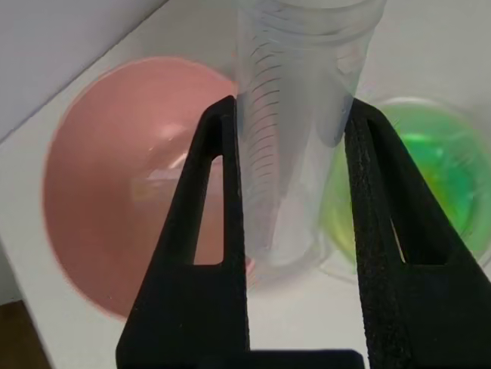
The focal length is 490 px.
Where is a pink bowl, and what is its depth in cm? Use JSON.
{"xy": [122, 137], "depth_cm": 33.2}
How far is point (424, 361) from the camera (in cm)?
6.4
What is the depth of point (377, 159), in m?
0.107
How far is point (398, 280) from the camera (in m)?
0.075
